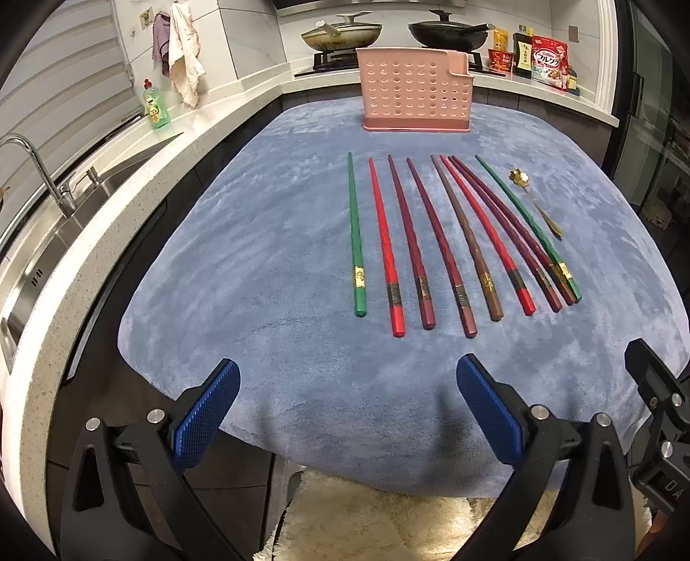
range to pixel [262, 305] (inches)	8
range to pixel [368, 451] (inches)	5
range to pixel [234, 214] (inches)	11
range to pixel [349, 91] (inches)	27
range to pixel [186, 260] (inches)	10
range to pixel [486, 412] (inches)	3
